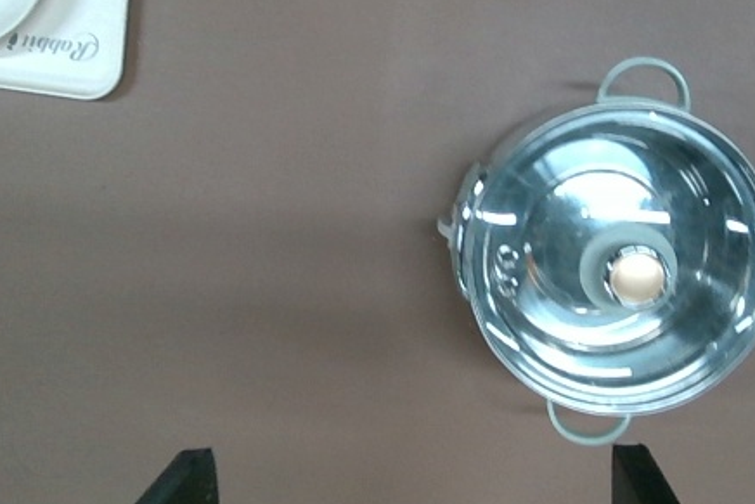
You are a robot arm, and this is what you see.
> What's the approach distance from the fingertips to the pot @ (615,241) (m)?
~0.310 m
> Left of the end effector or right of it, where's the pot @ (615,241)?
right
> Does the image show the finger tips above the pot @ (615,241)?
no
